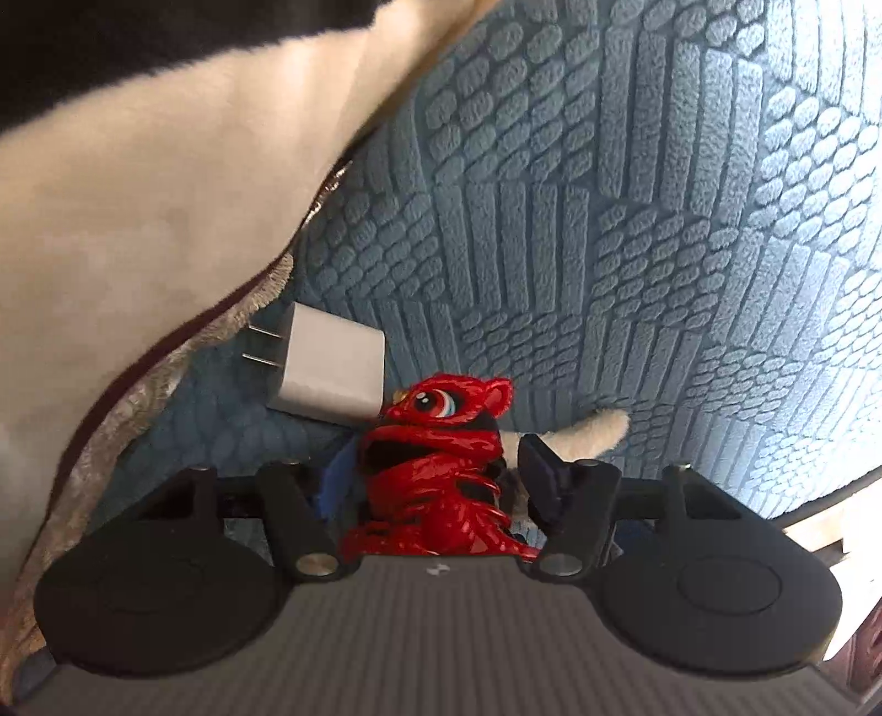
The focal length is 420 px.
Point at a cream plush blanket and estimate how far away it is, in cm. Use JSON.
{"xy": [138, 193], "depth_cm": 4.4}
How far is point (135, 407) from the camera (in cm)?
10.3
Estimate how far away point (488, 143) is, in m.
0.121
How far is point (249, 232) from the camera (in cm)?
9.0
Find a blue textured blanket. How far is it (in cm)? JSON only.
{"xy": [607, 221], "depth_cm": 13.8}
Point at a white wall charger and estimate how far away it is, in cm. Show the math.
Pixel: (331, 375)
Endpoints: (304, 417), (329, 313)
Apparent size = √((329 − 304)² + (417 − 313)²) = 107 px
Real size ≈ 4.3 cm
Depth = focal length × real size ÷ apparent size = 420 × 4.3 ÷ 107 = 16.9 cm
